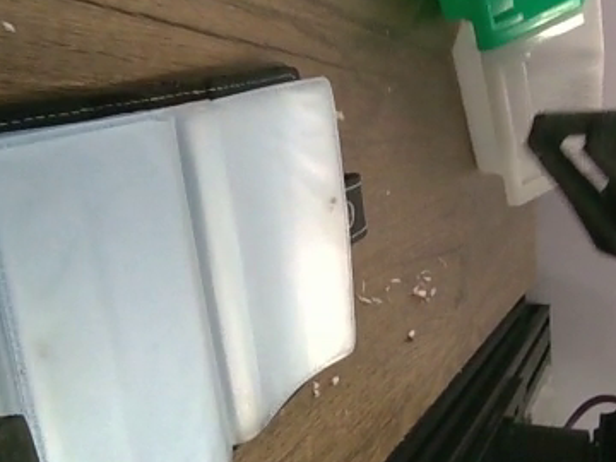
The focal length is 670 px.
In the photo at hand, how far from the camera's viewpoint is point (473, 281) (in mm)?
458

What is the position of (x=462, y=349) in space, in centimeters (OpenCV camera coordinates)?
(10.1, 7.7, 43.3)

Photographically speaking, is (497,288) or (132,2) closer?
(132,2)

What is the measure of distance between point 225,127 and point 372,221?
0.432 ft

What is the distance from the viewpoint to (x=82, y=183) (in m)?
0.133

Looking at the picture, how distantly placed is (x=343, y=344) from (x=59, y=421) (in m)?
0.116

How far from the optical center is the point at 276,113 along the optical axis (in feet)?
0.630

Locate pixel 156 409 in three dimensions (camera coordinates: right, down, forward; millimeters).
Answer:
(-34, 40, 153)

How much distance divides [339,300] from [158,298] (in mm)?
82

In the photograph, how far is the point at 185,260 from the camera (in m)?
0.163

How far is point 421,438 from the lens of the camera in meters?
0.367

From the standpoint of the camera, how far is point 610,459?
0.425 metres

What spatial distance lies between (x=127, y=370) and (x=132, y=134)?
0.050 m

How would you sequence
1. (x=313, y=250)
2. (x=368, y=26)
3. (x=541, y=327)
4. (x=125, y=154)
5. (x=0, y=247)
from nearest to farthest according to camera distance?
(x=0, y=247)
(x=125, y=154)
(x=313, y=250)
(x=368, y=26)
(x=541, y=327)

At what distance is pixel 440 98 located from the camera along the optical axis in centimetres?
39.0

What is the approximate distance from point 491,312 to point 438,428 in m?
0.142

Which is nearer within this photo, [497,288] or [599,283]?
[497,288]

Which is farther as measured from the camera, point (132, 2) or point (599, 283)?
point (599, 283)

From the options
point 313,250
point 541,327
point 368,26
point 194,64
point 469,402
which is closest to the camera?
point 194,64

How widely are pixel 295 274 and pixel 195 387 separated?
0.051 m

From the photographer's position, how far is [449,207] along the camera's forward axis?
0.407 m

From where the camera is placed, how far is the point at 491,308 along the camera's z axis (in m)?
0.507

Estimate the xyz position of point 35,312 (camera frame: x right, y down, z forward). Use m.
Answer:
(-0.049, 0.014, 0.123)
